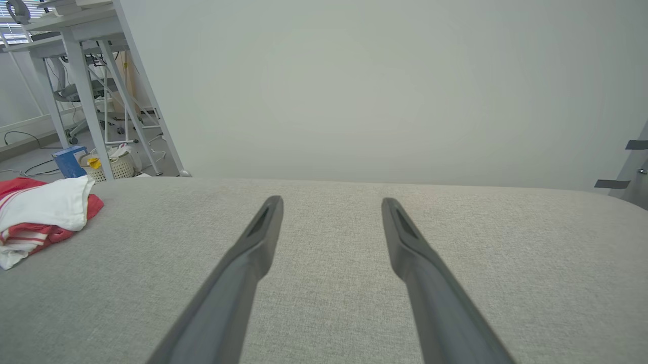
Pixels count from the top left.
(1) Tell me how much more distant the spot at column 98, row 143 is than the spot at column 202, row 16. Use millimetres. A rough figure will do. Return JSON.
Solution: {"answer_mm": 461}
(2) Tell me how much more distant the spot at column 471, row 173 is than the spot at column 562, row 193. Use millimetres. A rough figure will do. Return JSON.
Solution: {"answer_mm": 187}
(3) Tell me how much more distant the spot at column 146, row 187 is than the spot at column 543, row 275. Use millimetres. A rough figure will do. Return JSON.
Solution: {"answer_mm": 242}
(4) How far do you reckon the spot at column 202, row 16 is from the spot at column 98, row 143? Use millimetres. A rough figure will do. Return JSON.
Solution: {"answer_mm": 830}
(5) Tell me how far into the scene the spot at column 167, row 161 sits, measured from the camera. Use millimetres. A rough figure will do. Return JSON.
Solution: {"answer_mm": 1500}
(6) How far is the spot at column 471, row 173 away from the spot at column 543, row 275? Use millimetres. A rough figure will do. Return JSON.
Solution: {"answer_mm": 352}
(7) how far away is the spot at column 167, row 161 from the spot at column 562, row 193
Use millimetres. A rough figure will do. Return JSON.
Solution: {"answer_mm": 1734}
